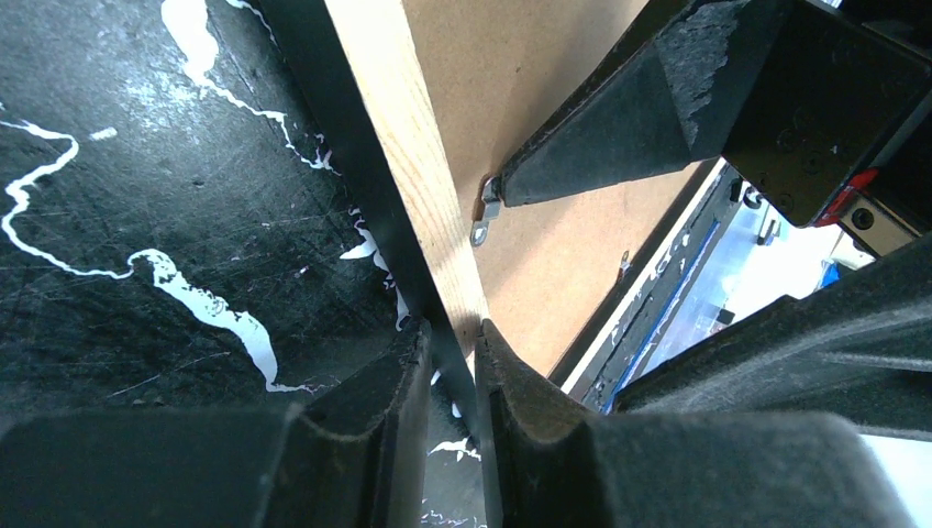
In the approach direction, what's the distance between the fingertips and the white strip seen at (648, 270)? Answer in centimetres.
10.3 centimetres
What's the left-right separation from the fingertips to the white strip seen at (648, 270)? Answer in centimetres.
Right by 11.9 centimetres
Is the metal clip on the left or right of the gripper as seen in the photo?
Right
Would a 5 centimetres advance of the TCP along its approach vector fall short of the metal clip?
No
